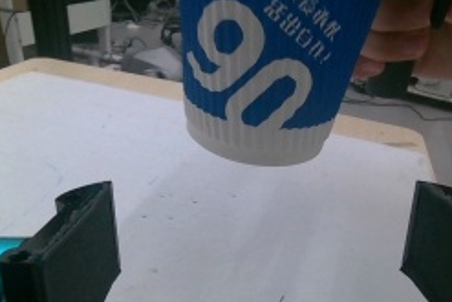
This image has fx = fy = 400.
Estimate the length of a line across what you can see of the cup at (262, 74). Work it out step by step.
Physical size ≈ 5.4 cm
Opposite edges: (183, 74), (350, 74)
Size in the image = 350 - 183 = 167 px
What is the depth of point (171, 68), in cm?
184.7
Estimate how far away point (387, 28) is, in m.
0.185
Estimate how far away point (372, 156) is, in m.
0.414
